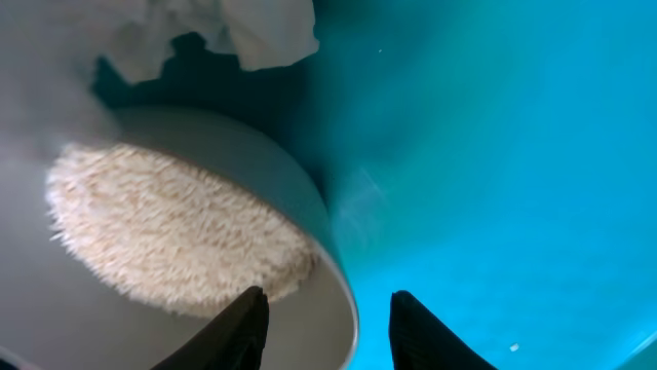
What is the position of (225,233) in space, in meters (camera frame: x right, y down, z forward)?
(-0.039, 0.018, 0.123)

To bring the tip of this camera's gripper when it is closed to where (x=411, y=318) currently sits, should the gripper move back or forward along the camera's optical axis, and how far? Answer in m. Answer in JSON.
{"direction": "back", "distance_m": 0.020}

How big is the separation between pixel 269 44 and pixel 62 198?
9.5cm

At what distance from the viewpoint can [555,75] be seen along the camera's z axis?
0.328 ft

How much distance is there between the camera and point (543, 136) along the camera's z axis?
0.111m

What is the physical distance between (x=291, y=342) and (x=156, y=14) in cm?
11.4

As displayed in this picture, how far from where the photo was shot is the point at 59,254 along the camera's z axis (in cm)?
12.3

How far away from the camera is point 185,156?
6.7 cm

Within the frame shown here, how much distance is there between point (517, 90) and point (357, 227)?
74mm

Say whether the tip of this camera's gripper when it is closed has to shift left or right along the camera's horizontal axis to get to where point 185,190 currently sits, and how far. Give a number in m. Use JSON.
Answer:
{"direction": "left", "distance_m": 0.048}

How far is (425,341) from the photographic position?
65 mm

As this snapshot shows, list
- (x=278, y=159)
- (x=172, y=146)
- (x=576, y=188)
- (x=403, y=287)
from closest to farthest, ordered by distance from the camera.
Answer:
(x=172, y=146), (x=278, y=159), (x=576, y=188), (x=403, y=287)

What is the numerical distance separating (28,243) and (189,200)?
0.055 metres

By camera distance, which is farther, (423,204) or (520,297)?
(520,297)

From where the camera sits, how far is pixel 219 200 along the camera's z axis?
0.377 feet

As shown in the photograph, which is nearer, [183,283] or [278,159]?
[278,159]

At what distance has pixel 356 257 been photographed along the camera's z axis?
0.147 metres

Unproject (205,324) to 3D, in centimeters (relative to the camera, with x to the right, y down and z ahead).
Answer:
(-5.5, 6.2, 14.8)

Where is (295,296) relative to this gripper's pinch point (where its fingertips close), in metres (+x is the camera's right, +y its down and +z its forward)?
(-0.013, 0.012, 0.041)

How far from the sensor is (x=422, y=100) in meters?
0.106

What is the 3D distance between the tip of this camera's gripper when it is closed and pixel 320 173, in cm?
4.7

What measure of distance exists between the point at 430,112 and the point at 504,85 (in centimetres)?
2.3

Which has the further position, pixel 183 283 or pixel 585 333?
pixel 585 333

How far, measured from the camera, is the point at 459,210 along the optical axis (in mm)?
130

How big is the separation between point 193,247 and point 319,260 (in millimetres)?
49

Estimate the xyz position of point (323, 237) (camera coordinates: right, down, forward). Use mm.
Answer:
(-1, 13, 83)

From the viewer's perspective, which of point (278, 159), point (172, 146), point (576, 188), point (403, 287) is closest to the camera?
point (172, 146)
